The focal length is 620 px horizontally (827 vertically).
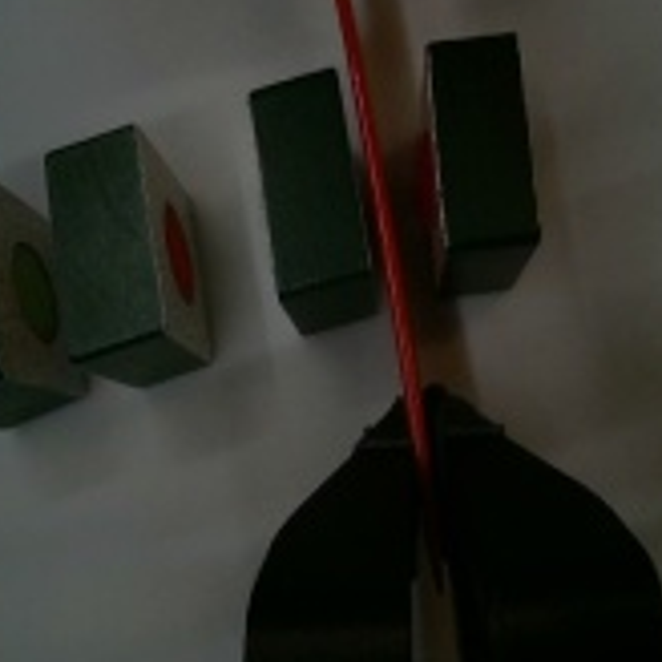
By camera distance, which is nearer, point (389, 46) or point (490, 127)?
point (490, 127)

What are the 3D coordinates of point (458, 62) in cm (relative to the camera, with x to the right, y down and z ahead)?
(2.4, -3.9, 11.7)

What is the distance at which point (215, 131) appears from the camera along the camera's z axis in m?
0.158

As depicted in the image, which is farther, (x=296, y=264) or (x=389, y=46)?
(x=389, y=46)

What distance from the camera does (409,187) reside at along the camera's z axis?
149mm

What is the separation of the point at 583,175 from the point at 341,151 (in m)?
0.067

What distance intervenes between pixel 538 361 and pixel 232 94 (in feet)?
0.295

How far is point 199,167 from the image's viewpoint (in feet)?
0.515

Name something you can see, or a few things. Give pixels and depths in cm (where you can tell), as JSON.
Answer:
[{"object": "sushi roll", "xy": [482, 167], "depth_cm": 11.4}, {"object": "red knife", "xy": [369, 123]}]

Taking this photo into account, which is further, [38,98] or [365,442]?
[38,98]

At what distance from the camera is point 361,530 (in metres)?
0.084

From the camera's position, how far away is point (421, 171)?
0.465ft

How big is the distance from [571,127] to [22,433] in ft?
0.471

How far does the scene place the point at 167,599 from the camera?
0.479 feet

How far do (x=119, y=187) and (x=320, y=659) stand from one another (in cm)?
7.9

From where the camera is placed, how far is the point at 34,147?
6.43 inches

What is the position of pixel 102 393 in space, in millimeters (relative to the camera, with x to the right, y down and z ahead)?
(-54, 11, 154)

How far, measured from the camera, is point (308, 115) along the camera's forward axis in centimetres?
11.8
